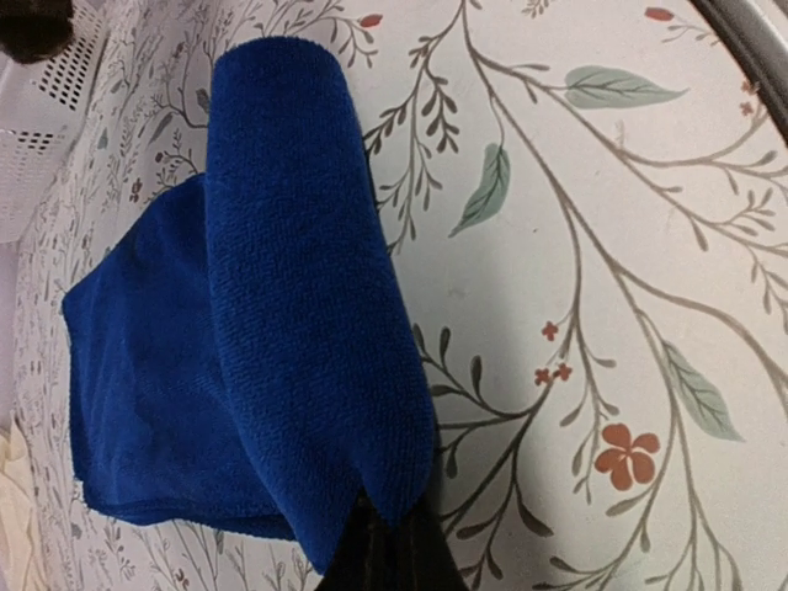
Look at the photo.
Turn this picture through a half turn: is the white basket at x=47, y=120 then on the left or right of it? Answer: Right.
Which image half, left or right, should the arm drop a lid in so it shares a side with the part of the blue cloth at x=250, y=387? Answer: Left.
